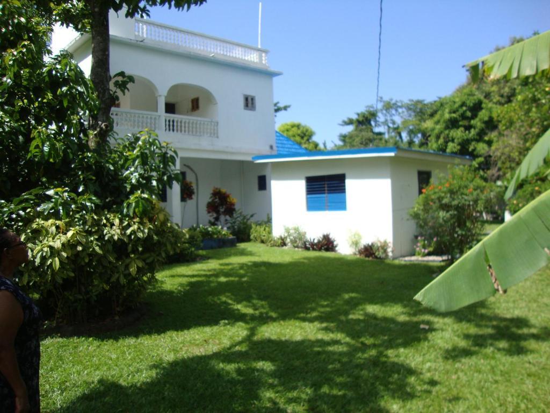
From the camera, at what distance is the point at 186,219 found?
56.1 feet

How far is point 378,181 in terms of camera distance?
39.3 ft

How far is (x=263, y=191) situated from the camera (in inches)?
685

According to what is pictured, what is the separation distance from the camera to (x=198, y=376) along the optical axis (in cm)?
427

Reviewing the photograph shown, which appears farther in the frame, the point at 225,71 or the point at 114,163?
the point at 225,71

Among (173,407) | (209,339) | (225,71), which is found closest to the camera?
(173,407)

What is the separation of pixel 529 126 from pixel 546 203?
11.2 metres

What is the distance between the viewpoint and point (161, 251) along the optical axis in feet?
18.6

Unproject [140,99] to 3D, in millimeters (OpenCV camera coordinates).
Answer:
(-5171, -4135, 16484)

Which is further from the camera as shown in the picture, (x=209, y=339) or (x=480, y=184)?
(x=480, y=184)

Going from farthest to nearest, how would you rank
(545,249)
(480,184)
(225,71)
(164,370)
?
(225,71), (480,184), (164,370), (545,249)

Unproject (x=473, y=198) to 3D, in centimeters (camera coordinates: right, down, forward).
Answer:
(431, -17, 925)

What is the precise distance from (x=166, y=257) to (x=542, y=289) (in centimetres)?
702

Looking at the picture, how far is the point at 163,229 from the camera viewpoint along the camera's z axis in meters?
5.85

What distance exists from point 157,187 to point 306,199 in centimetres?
845

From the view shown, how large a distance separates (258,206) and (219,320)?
11570 millimetres

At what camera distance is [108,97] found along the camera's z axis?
666 cm

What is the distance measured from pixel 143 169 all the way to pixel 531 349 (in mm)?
5270

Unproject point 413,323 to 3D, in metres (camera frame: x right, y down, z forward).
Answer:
(1.95, 1.65, 6.02)

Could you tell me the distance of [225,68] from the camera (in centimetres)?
1588

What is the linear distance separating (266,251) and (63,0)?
8462 millimetres

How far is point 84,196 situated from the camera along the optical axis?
505 cm
